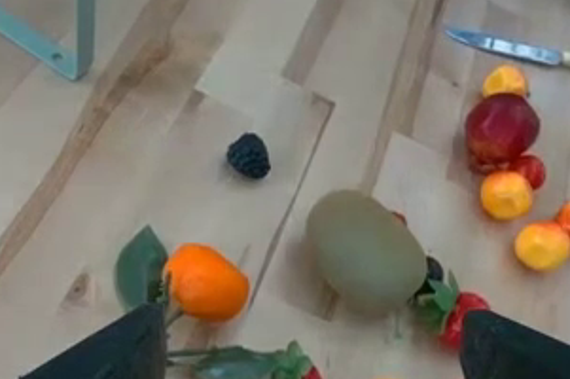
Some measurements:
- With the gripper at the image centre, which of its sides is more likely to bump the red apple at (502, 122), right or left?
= right
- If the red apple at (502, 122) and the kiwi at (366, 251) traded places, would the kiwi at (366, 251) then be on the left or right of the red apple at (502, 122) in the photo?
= right
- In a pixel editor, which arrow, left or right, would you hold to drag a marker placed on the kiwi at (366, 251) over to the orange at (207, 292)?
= left
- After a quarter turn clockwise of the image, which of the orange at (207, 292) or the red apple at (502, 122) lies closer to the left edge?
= the orange
